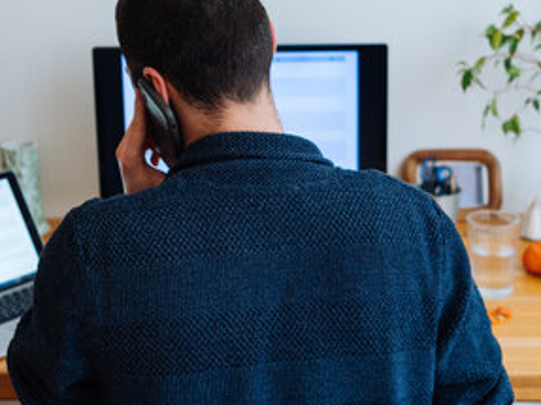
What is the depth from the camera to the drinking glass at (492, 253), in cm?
152.4
